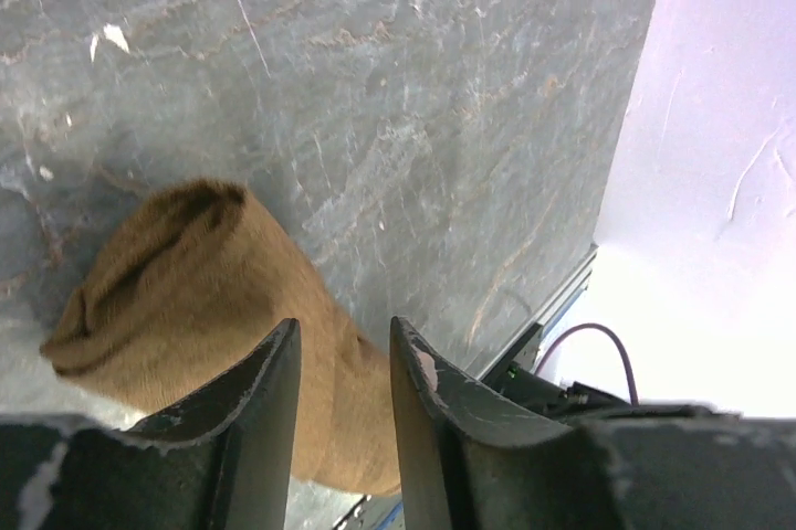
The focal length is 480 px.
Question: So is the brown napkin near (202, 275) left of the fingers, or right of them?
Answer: Left.

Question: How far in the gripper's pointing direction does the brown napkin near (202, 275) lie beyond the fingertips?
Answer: ~1 cm.

